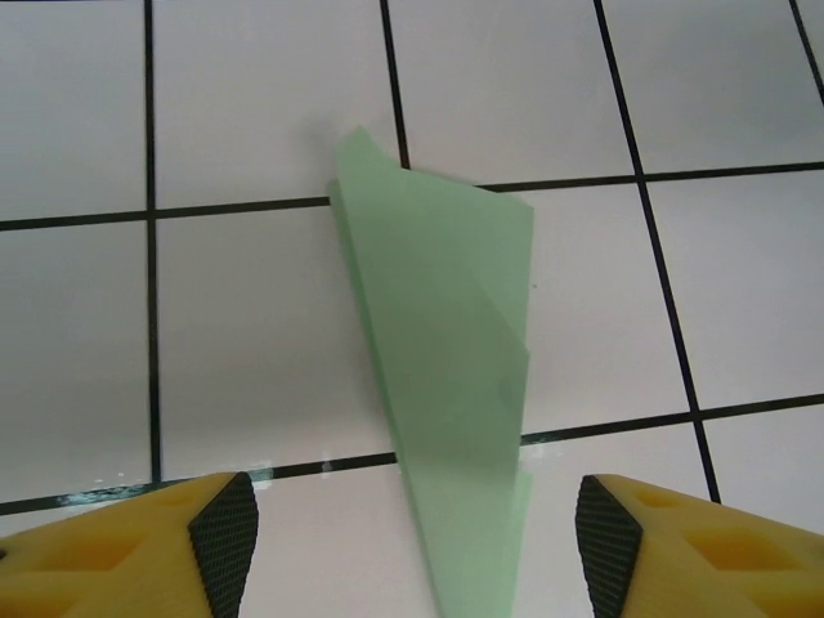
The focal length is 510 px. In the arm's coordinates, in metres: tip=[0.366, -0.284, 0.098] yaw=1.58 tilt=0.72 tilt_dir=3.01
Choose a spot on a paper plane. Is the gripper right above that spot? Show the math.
Paper plane: at (444, 386)
Spot straight below the gripper: (383, 469)
Gap right in the image ≈ 0.022 m
Gap up in the image ≈ 0.029 m
Image right, in the arm's axes = (cos(yaw), sin(yaw)) = (cos(1.58), sin(1.58)) = (-0.009, 1.000)
Image up, in the arm's axes = (-sin(yaw), cos(yaw)) = (-1.000, -0.009)
Move = gap right * image right + gap up * image up = 0.022 * (-0.009, 1.000) + 0.029 * (-1.000, -0.009) = (-0.029, 0.022) m
Goal = tip + move = (0.366, -0.284) + (-0.029, 0.022) = (0.337, -0.262) m
Distance to move = sqrt((-0.029)^2 + 0.022^2) = 0.036 m
Lined up (within 0.02 m)? 0.036 >= 0.02, so no
